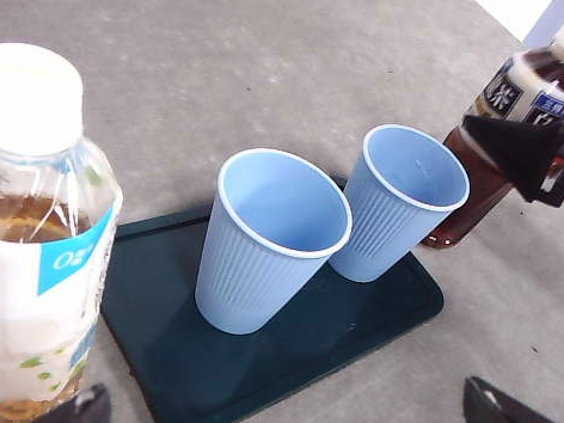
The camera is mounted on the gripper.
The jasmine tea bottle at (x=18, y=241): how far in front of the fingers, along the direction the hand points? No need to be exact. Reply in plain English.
Along where the gripper points, the separation between its tips and the jasmine tea bottle at (x=18, y=241) is 0.06 m.
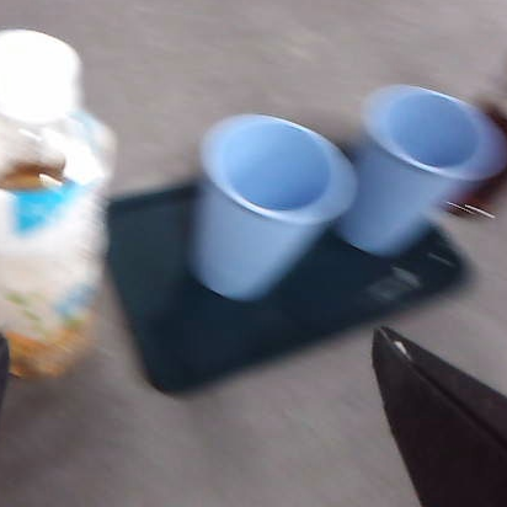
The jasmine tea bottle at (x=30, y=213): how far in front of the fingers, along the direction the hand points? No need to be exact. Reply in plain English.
Along where the gripper points, the separation between its tips and the jasmine tea bottle at (x=30, y=213) is 0.10 m.
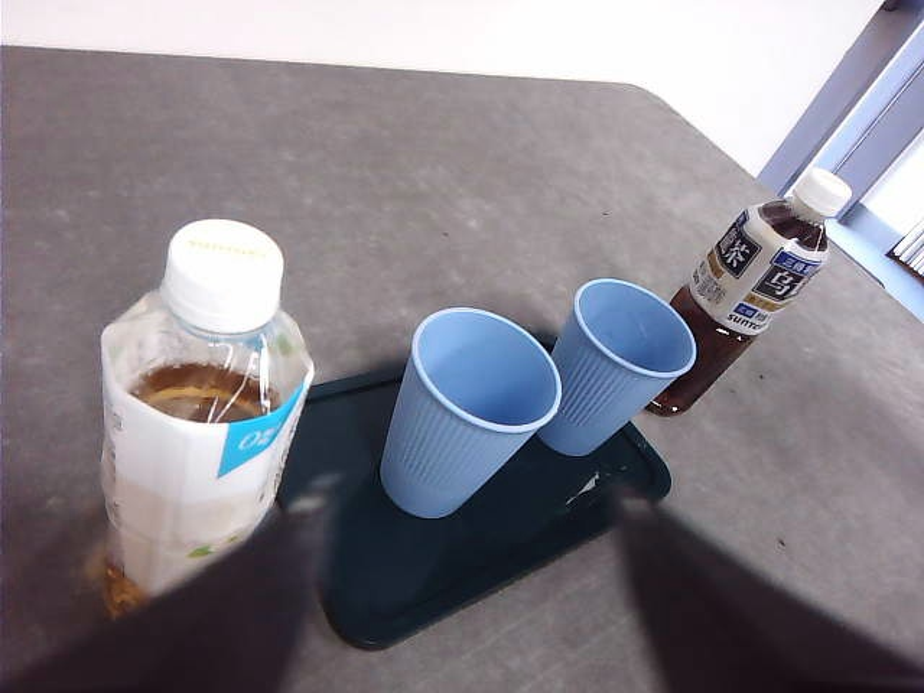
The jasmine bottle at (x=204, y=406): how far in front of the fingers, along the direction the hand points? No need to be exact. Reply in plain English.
Along where the gripper points, the separation between its tips and the jasmine bottle at (x=204, y=406) is 0.07 m.
